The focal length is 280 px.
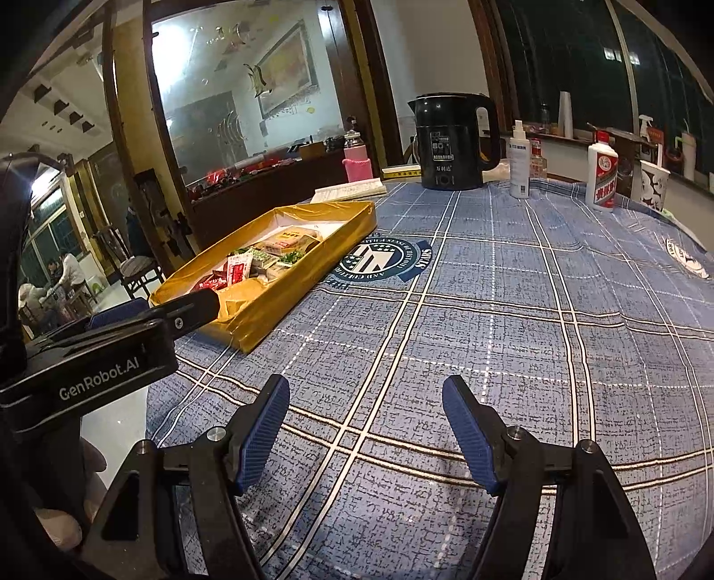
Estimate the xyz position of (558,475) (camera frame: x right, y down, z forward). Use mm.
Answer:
(57, 50, 54)

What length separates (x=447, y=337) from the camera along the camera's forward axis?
0.217 metres

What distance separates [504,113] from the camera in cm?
120.8

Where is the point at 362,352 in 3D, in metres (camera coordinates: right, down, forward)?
(-0.001, 0.037, 0.220)

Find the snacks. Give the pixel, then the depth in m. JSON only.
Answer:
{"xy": [259, 259], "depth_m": 0.349}

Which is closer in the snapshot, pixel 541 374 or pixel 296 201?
pixel 541 374

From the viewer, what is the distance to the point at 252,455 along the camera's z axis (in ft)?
0.231

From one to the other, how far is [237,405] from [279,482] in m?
0.079

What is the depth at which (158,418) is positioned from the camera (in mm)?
187

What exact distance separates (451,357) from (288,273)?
175mm

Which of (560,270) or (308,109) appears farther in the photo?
(308,109)

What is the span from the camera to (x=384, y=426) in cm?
16.6

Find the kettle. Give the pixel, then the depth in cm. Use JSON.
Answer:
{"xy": [451, 143], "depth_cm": 50.6}

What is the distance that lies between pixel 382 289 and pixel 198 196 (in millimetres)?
1373

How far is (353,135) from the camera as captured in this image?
0.711 metres

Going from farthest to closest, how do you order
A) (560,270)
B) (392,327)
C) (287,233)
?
(287,233) > (560,270) > (392,327)

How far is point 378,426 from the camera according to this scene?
0.548 feet

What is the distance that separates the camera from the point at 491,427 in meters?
0.074

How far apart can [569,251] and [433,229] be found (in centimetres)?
20.9
